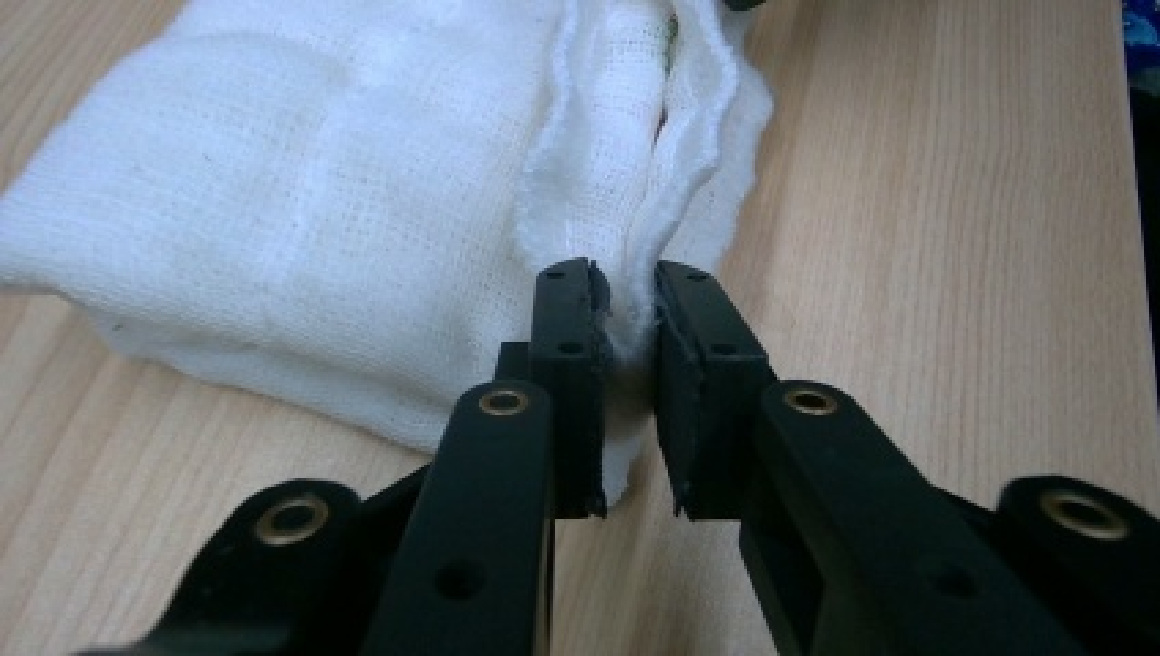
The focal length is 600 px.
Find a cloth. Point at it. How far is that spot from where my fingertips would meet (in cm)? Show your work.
Where the fingertips would meet: at (606, 302), depth ~ 10.8 cm
Cloth: at (296, 203), depth ~ 9.5 cm
Forward = object depth - fingertip depth = 9.5 - 10.8 = -1.3 cm
Right of the fingertips ~ -5.0 cm
Down from the fingertips ~ -1.5 cm
Straight-line distance = sqrt(forward**2 + right**2 + down**2) = sqrt((-1.3)**2 + (-5.0)**2 + (-1.5)**2) = 5.4 cm
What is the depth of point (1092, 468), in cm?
11.8
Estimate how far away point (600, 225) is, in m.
0.10
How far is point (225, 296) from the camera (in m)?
0.09
